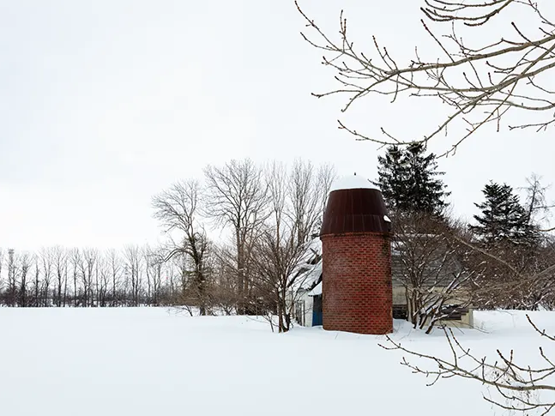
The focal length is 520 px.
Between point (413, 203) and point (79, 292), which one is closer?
point (413, 203)

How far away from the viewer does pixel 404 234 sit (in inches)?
740

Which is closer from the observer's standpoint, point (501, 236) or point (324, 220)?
point (324, 220)

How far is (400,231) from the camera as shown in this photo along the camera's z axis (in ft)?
62.6

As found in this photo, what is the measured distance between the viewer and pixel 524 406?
7.12 metres

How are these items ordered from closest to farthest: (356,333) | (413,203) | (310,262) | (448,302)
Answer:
(356,333), (448,302), (310,262), (413,203)

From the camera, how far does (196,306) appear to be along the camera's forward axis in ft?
110

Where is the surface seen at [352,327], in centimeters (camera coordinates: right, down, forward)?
(229, 366, 1589)

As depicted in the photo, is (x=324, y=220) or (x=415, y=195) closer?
(x=324, y=220)

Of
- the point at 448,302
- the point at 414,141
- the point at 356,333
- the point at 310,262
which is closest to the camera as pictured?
the point at 414,141

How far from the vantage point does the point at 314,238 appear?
25.6 metres

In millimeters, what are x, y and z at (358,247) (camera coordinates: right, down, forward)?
(2553, 1237, 16244)

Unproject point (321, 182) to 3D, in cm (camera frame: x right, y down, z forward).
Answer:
(345, -203, 4086)

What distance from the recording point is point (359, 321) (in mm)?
15853

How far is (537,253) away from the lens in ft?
100

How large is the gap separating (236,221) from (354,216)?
77.0ft

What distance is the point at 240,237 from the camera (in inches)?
1518

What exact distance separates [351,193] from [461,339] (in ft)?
18.7

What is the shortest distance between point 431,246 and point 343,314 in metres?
4.58

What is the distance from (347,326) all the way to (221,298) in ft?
53.0

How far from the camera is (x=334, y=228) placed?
16.6 metres

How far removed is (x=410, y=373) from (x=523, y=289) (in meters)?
7.16

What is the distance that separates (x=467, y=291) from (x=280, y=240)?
1576 centimetres
